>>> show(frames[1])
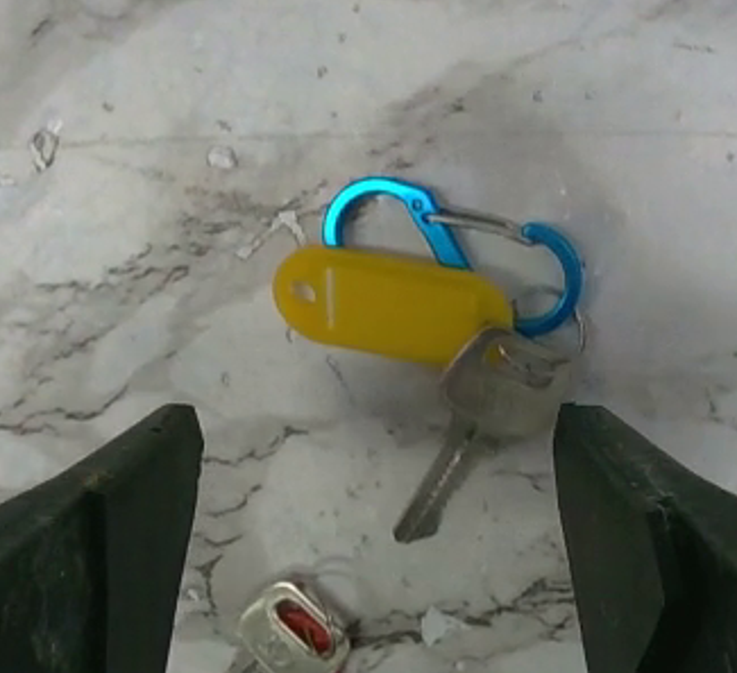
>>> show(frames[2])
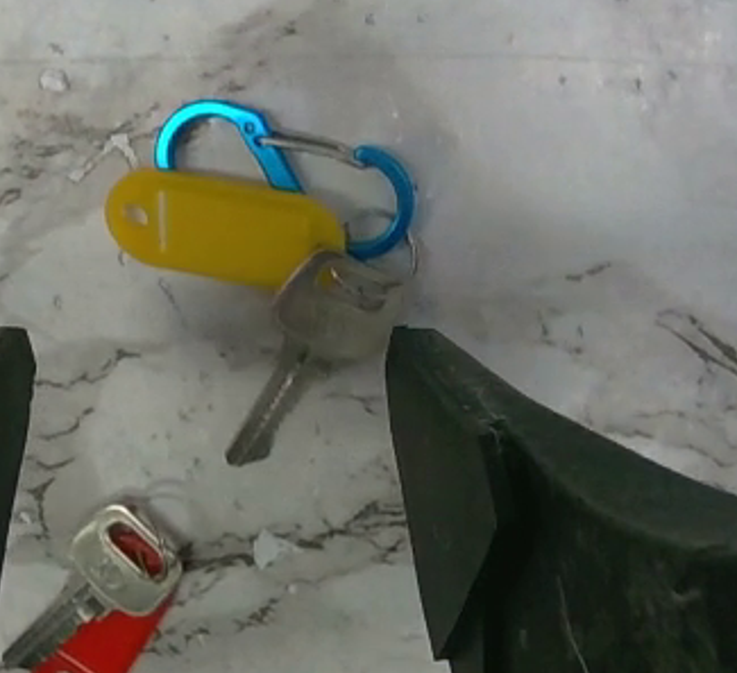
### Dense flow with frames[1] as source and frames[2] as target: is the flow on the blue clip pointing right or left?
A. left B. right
A. left

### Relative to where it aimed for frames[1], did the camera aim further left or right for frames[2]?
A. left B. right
B. right

